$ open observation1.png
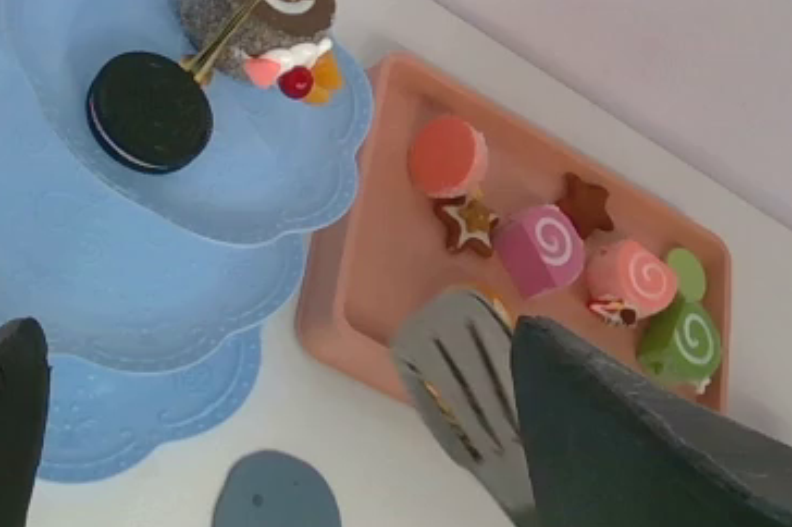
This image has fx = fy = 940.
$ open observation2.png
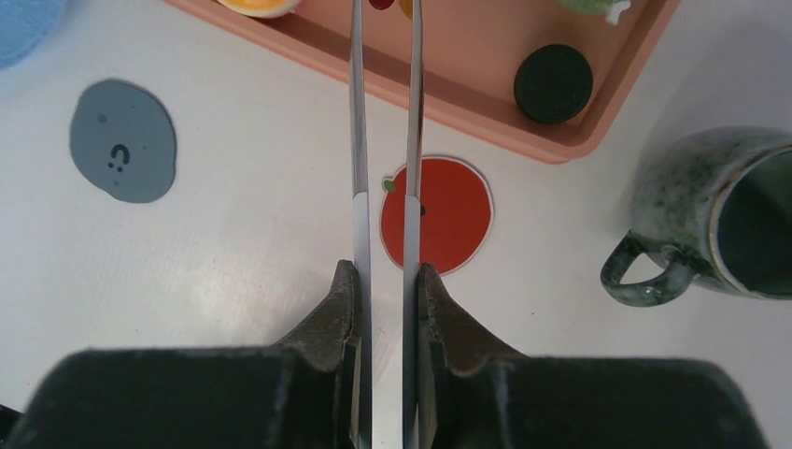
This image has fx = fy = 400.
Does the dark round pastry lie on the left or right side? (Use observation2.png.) Right
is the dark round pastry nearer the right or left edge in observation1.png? Left
